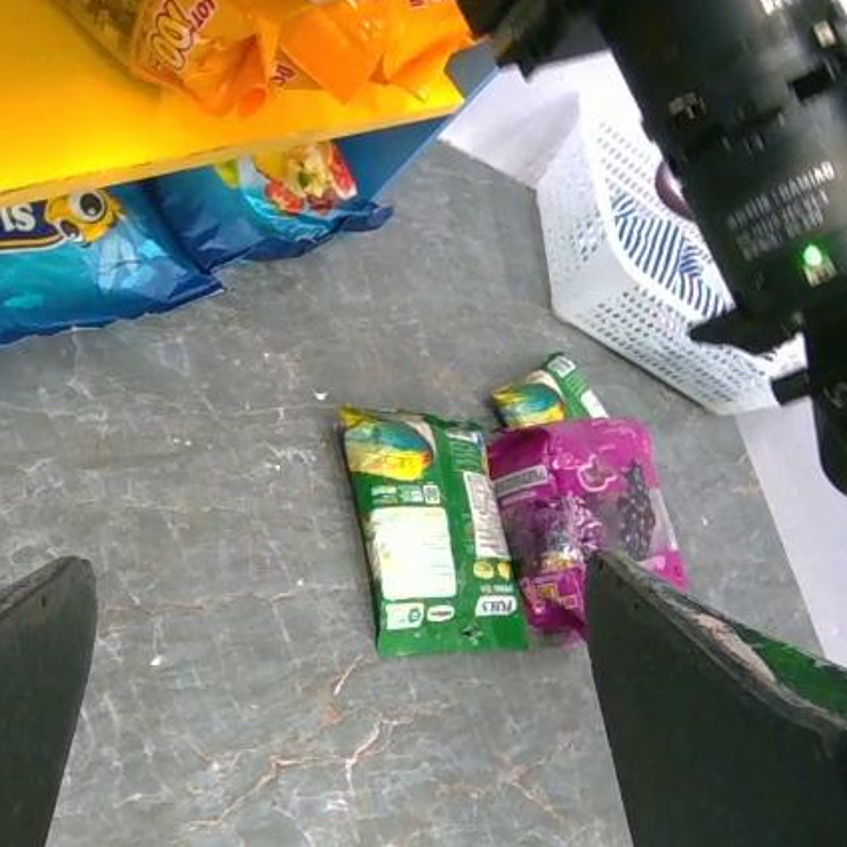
**Find any orange bags. Give the pixel, then the depth in cm.**
268,38, 34 cm

**tabletop visible?**
Yes

**Looking at this picture, how long is the green bag at 426,536? In cm, please.**
close to 16 cm

